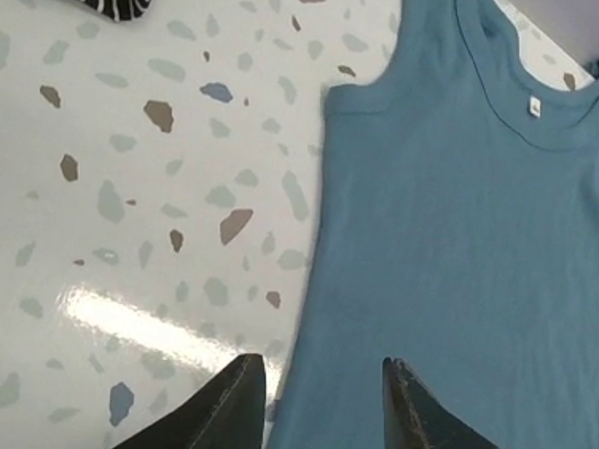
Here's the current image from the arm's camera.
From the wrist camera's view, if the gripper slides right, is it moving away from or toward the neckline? toward
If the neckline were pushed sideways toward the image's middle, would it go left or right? left
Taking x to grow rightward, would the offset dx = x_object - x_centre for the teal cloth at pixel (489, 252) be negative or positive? positive
